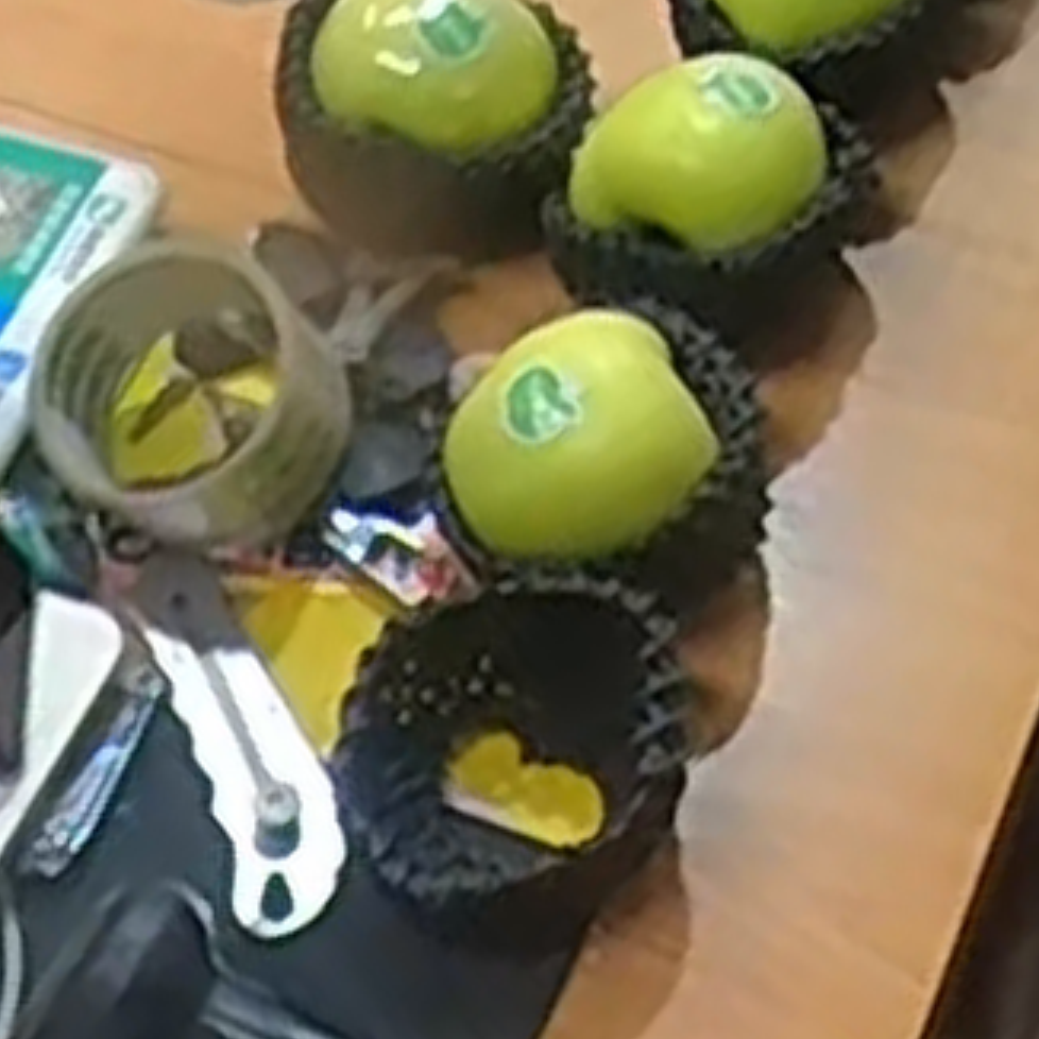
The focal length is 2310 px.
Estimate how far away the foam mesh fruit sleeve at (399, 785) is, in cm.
63.7
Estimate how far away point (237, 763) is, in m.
0.67
